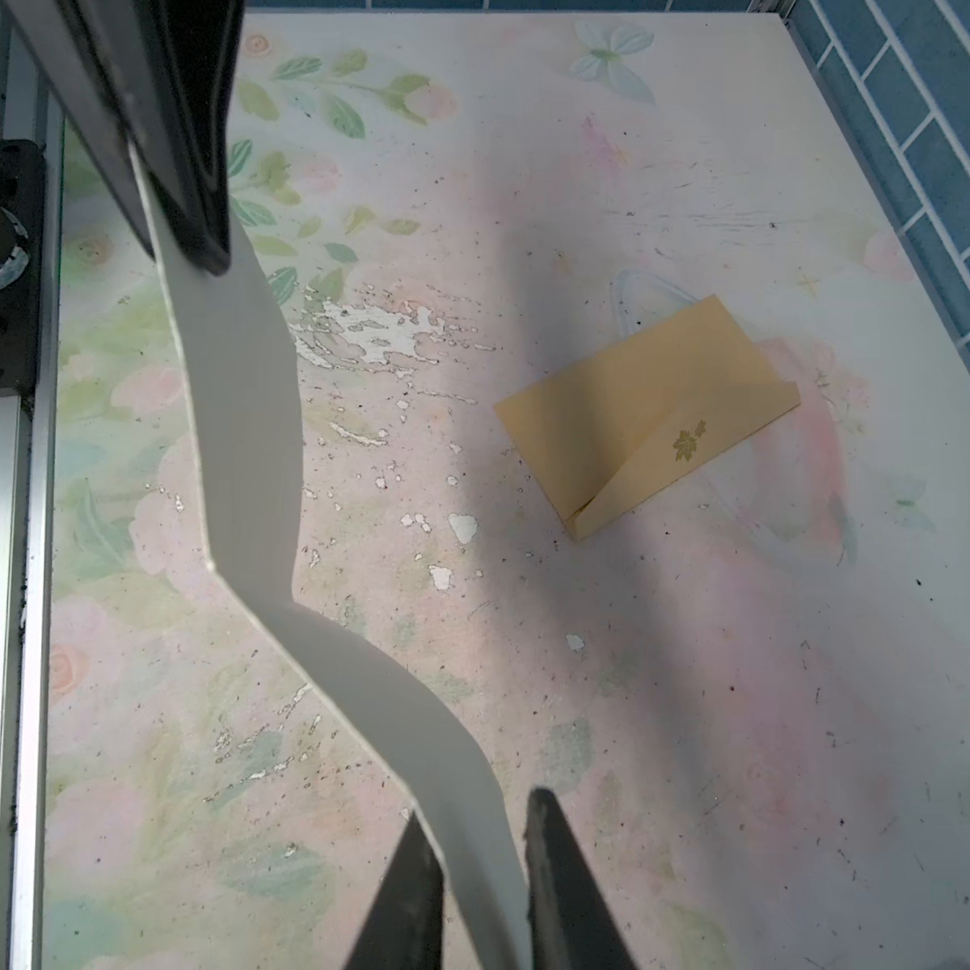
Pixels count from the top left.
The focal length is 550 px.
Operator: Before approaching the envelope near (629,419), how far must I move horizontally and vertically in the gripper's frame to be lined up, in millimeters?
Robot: 118mm right; 42mm down
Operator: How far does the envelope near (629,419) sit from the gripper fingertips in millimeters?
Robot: 355mm
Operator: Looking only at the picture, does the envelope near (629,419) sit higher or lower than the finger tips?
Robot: higher
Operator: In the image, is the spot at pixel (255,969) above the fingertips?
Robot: no
